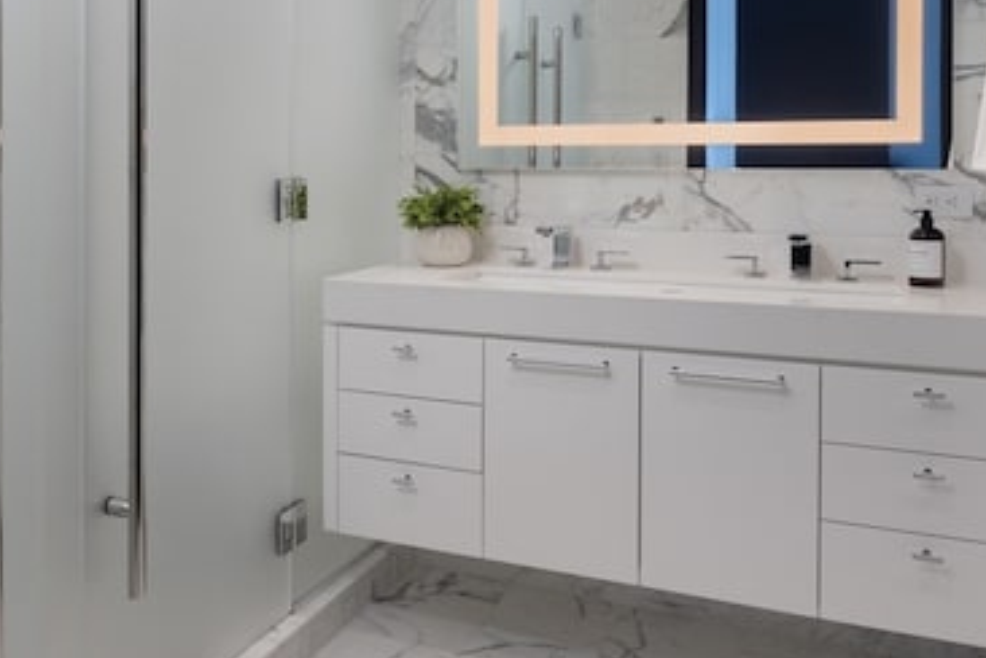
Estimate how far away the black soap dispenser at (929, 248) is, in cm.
205.7
